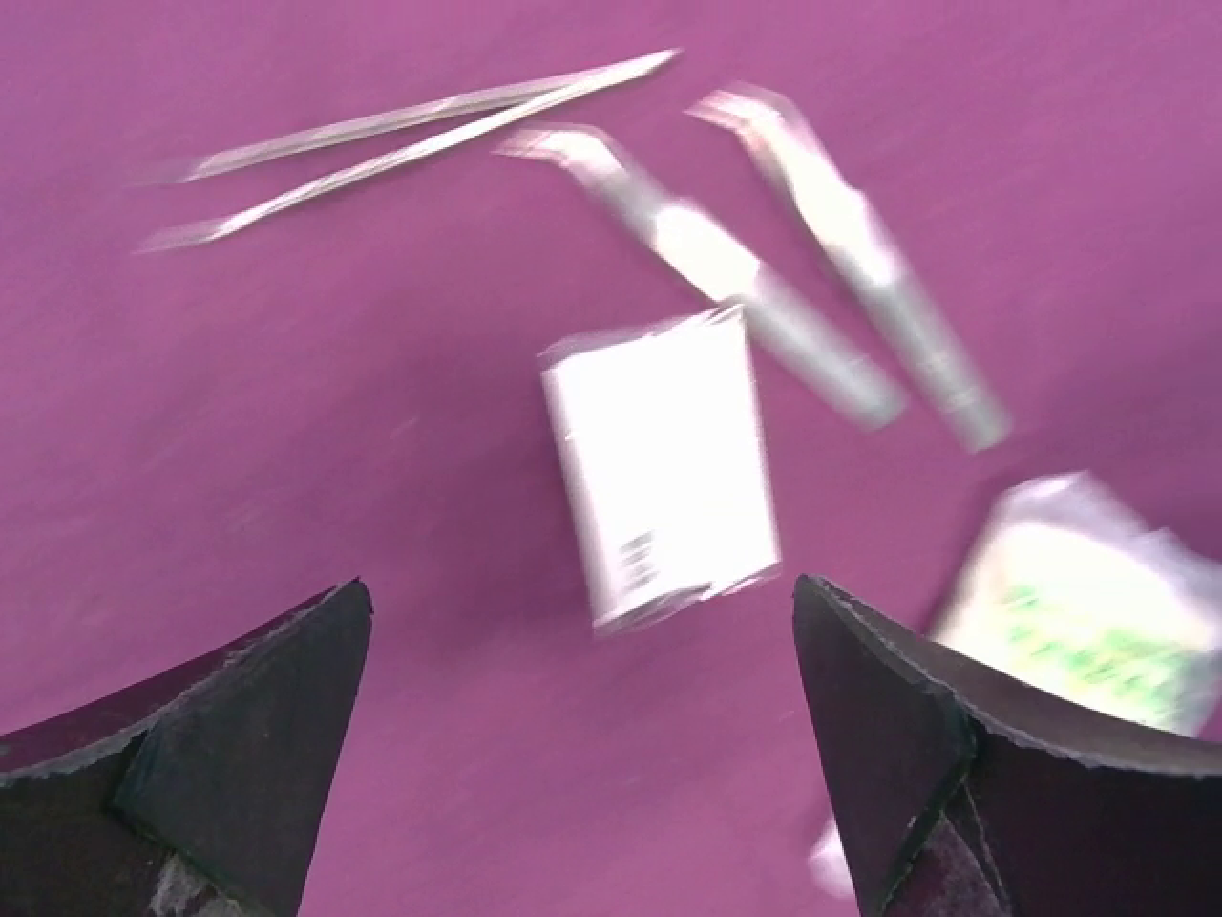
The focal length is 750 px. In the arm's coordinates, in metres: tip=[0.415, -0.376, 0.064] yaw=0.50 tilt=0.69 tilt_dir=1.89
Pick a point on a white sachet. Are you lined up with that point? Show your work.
White sachet: at (659, 470)
Where the gripper would land if lowered straight down: (563, 534)
Offset right in the picture ~ 0.023 m
Offset up in the picture ~ 0.016 m
Picture right, in the arm's axes = (cos(yaw), sin(yaw)) = (cos(0.50), sin(0.50)) = (0.878, 0.479)
Picture up, in the arm's axes = (-sin(yaw), cos(yaw)) = (-0.479, 0.878)
Move = offset right * picture right + offset up * picture up = 0.023 * (0.878, 0.479) + 0.016 * (-0.479, 0.878) = (0.013, 0.025) m
Target = tip + move = (0.415, -0.376) + (0.013, 0.025) = (0.428, -0.351) m
Length of the move = sqrt(0.013**2 + 0.025**2) = 0.028 m
Lined up (within 0.02 m)? 0.028 >= 0.02, so no
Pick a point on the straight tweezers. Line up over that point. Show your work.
Straight tweezers: at (466, 134)
Where the gripper would land if lowered straight down: (563, 534)
Offset right in the picture ~ -0.023 m
Offset up in the picture ~ 0.094 m
Picture right, in the arm's axes = (cos(yaw), sin(yaw)) = (cos(0.50), sin(0.50)) = (0.878, 0.479)
Picture up, in the arm's axes = (-sin(yaw), cos(yaw)) = (-0.479, 0.878)
Move = offset right * picture right + offset up * picture up = -0.023 * (0.878, 0.479) + 0.094 * (-0.479, 0.878) = (-0.065, 0.072) m
Target = tip + move = (0.415, -0.376) + (-0.065, 0.072) = (0.350, -0.304) m
Length of the move = sqrt((-0.065)**2 + 0.072**2) = 0.097 m
Lined up already (within 0.02 m)? 0.097 >= 0.02, so no
